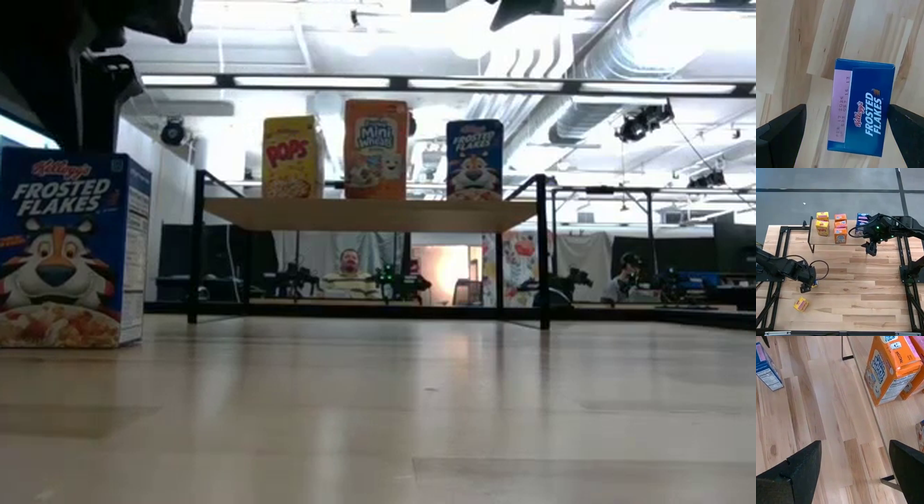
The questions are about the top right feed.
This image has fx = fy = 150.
Report fingertip-to-blue cereal box near (862, 112) range.
Answer: 0.4 inches
